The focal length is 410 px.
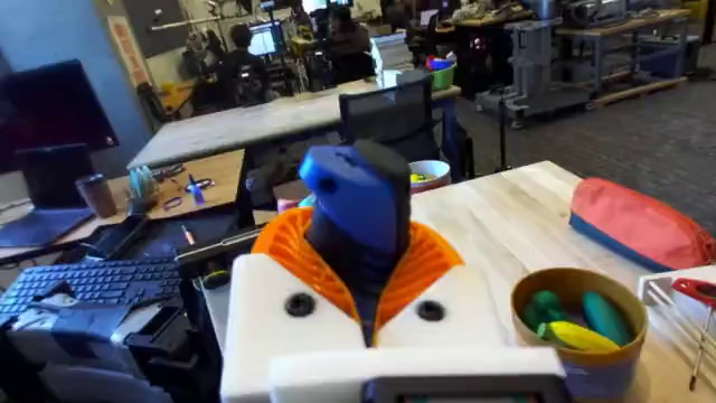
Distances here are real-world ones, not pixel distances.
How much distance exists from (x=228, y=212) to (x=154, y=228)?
43.2 cm

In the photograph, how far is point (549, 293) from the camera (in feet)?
1.640

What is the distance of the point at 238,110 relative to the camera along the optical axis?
2873mm

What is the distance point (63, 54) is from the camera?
257.9cm

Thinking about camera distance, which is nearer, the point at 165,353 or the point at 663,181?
the point at 165,353

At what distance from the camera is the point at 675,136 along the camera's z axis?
124.61 inches

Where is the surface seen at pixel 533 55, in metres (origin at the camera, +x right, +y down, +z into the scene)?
(1.645, -1.354, 3.958)

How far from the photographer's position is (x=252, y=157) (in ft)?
7.220

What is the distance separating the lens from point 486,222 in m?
0.837

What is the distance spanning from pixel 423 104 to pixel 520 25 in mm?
2581

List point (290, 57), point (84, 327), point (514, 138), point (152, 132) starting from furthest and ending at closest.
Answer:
point (290, 57)
point (514, 138)
point (152, 132)
point (84, 327)

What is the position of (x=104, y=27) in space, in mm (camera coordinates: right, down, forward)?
(-1669, -1085, 2641)

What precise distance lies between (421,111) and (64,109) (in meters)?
1.544

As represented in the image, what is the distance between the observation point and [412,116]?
2034mm

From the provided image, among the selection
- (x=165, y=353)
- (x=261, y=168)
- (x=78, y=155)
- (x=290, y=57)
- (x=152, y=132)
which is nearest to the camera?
(x=165, y=353)

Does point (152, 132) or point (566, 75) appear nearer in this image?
point (152, 132)

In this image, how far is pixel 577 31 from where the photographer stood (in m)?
3.981

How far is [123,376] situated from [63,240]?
1250mm

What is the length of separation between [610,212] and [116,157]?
9.498 feet

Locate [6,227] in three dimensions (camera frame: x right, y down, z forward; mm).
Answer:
(-1366, 125, 1566)

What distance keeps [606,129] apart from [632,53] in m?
1.503

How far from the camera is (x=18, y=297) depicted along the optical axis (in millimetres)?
860

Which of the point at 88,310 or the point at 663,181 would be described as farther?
the point at 663,181
